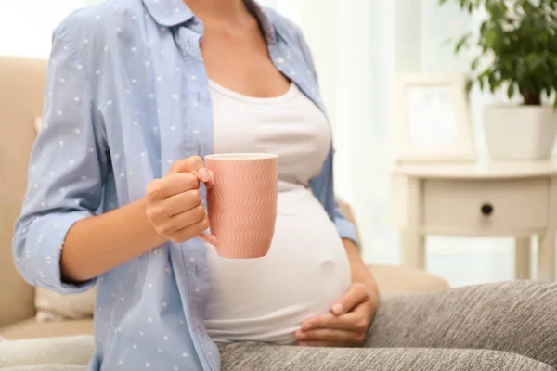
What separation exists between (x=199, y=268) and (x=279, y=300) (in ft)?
0.38

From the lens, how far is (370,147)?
2465mm

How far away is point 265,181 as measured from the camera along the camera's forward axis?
69 centimetres

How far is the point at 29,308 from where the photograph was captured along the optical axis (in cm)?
137

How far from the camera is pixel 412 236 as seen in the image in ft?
6.13

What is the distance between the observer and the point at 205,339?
0.84 metres

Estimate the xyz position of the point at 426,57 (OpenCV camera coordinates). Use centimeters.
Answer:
(51, -44, 247)

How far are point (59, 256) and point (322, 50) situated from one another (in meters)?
1.67

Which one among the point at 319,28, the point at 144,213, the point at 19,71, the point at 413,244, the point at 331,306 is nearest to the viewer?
the point at 144,213

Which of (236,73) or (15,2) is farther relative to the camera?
(15,2)

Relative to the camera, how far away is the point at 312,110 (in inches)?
41.7

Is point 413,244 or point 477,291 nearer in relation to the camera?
point 477,291

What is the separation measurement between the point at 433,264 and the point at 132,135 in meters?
2.05

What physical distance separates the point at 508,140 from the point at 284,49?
1.11 meters

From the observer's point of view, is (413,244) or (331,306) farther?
(413,244)

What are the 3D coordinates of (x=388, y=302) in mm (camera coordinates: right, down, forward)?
(164, 175, 1071)

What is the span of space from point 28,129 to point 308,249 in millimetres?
709

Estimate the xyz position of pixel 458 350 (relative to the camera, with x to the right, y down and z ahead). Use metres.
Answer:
(0.20, 0.19, 0.81)

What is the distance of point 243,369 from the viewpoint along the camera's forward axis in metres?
0.82

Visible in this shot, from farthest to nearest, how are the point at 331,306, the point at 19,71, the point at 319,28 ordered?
the point at 319,28
the point at 19,71
the point at 331,306

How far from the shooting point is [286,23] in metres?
1.20

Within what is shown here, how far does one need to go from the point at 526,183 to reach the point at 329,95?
0.78 metres

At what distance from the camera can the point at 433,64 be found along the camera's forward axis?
248cm
